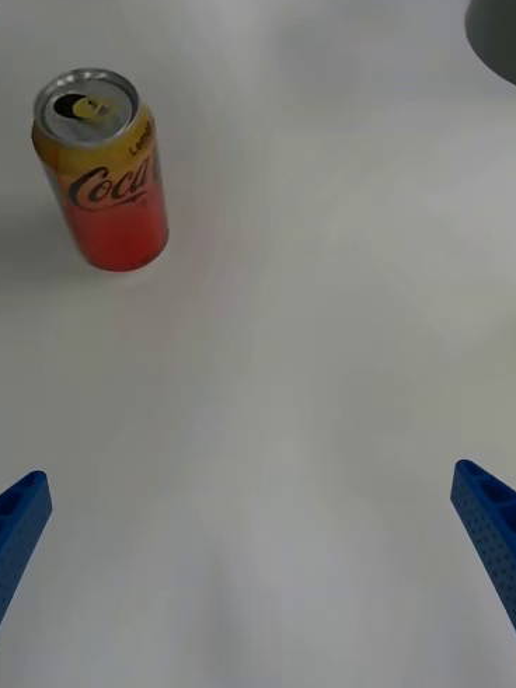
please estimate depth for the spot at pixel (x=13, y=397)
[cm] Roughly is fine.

34

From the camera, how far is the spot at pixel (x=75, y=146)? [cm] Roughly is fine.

27

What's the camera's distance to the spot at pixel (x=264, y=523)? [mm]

322

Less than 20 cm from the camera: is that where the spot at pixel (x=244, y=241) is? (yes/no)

No.

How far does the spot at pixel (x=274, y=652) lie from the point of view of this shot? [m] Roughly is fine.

0.30

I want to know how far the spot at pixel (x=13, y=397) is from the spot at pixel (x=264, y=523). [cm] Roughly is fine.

17

